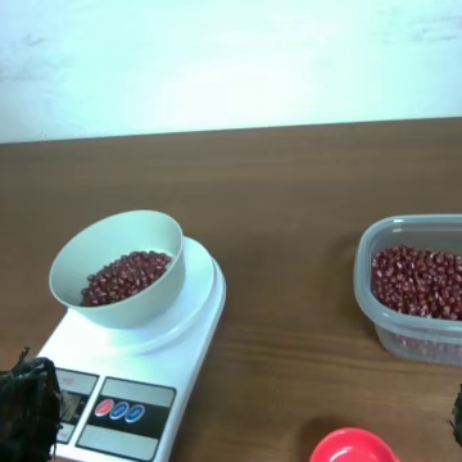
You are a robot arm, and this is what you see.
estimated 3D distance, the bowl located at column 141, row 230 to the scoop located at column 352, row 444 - 27.1 centimeters
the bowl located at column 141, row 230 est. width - 12.1 centimeters
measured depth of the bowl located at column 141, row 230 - 41.8 centimeters
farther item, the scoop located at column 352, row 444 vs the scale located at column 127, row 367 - the scale
